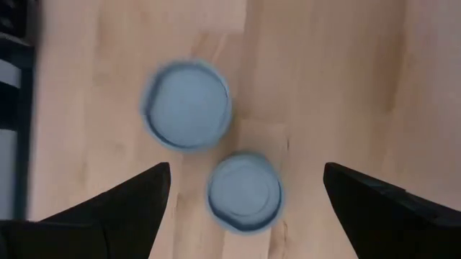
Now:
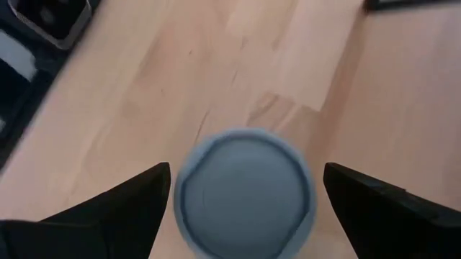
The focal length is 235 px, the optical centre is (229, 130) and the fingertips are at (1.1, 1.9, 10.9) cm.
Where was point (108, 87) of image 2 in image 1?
[77, 65]
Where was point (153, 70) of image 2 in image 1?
[106, 39]
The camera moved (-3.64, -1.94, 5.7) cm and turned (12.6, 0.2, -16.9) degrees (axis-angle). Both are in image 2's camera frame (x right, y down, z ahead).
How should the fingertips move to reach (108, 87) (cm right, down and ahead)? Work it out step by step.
Same point in image 1: (77, 65)
Lens distortion: small
With the camera's turn undone = (77, 65) rotated by (-12.6, -0.2, 16.9) degrees = (101, 79)
Shift in y = 79 − 87 = -8 px, too small to triangulate
Depth ≈ 17.9 cm
Right of the camera = (x − centre x) × depth / focal length = (108 − 229) × 17.9 / 235 = -9.2 cm
Down from the camera = (y − centre y) × depth / focal length = (87 − 130) × 17.9 / 235 = -3.3 cm
Offset = (right, down, depth) − fingertips = (-9.2, -3.3, 17.9) − (1.1, 1.9, 10.9) = (-10.3, -5.2, 7.0) cm
Would closing now pinch that exact spot? no
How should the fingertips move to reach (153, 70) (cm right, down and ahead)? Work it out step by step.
Same point in image 1: (106, 39)
Lens distortion: small
With the camera's turn undone = (106, 39) rotated by (-12.6, -0.2, 16.9) degrees = (136, 65)
Shift in x = 136 − 153 = -17 px
Pixels from centre = 136 − 229 = -93 px
Depth = (focal length × move right − pixels from centre × move ahead) / shift = (235 × (-3.64) − (-93) × 5.7) / (-17) = (-855.4 − (-530.1)) / (-17) = -325.3 / (-17) = 19.1 cm
Right of the camera = (x − centre x) × depth / focal length = (153 − 229) × 19.1 / 235 = -6.2 cm
Down from the camera = (y − centre y) × depth / focal length = (70 − 130) × 19.1 / 235 = -4.9 cm
Offset = (right, down, depth) − fingertips = (-6.2, -4.9, 19.1) − (1.1, 1.9, 10.9) = (-7.3, -6.8, 8.2) cm
Would closing now pinch that exact spot? no
